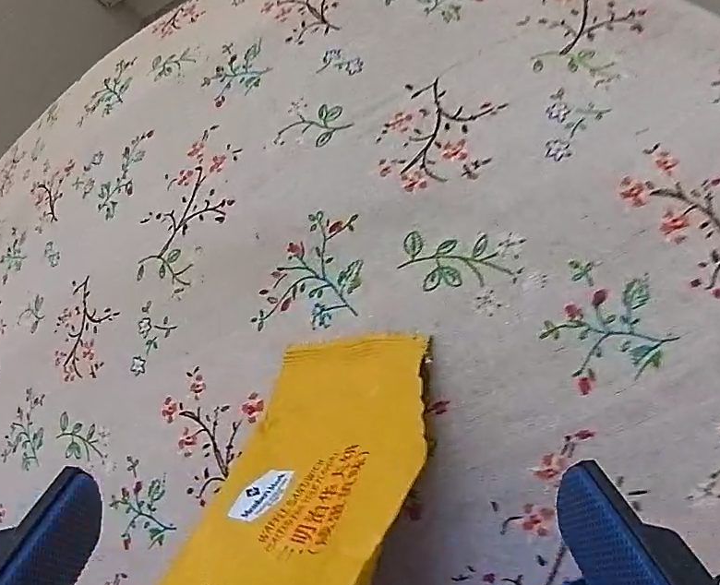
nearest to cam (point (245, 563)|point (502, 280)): point (245, 563)
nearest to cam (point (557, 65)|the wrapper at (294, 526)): wrapper at (294, 526)
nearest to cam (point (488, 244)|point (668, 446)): point (668, 446)
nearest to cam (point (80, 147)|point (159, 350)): point (159, 350)
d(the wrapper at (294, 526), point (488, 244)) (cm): 11.2
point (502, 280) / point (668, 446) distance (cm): 7.7
